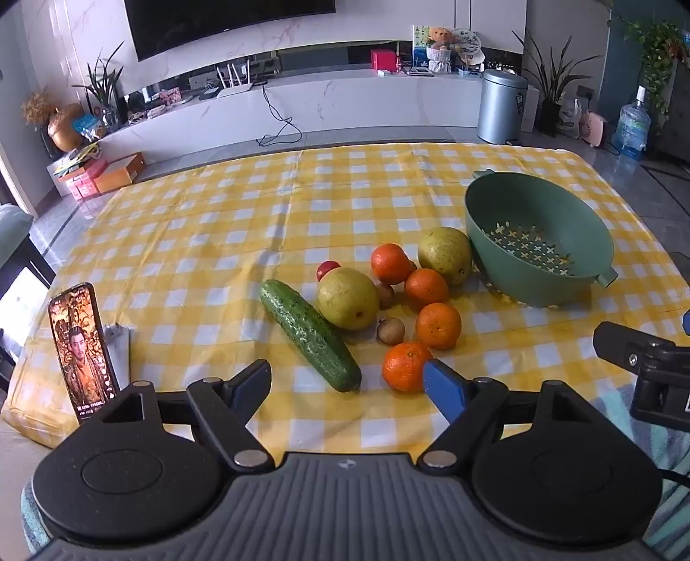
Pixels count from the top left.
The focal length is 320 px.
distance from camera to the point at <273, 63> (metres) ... 1.54
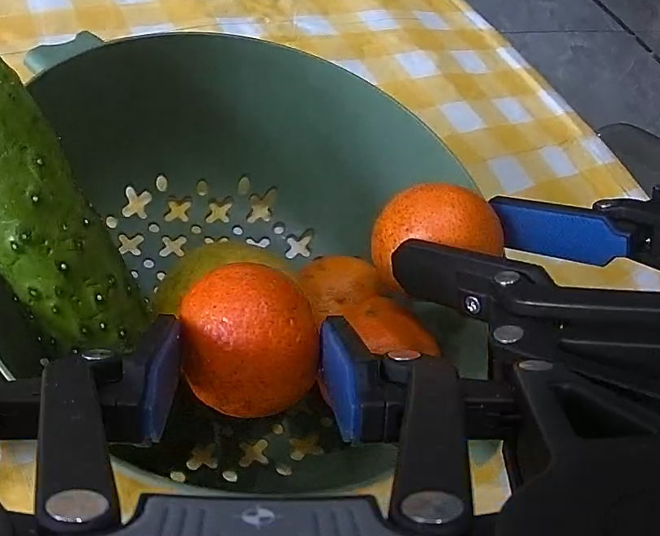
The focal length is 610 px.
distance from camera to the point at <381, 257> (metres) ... 0.21
